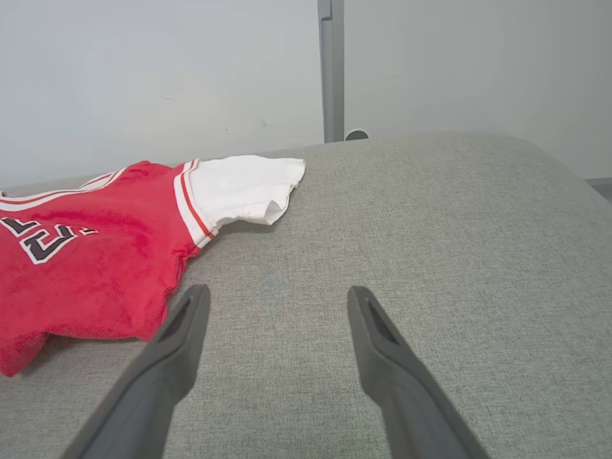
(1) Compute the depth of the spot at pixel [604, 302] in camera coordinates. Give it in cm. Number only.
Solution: 23.1
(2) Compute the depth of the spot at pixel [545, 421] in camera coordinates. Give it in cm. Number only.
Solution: 17.7
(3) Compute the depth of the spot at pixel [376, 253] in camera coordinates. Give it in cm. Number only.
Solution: 26.3
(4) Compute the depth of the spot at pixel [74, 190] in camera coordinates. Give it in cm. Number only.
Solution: 33.8
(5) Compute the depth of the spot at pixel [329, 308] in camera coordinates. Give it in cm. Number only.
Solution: 22.7
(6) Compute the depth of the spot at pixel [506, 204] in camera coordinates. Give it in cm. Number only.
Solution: 30.7
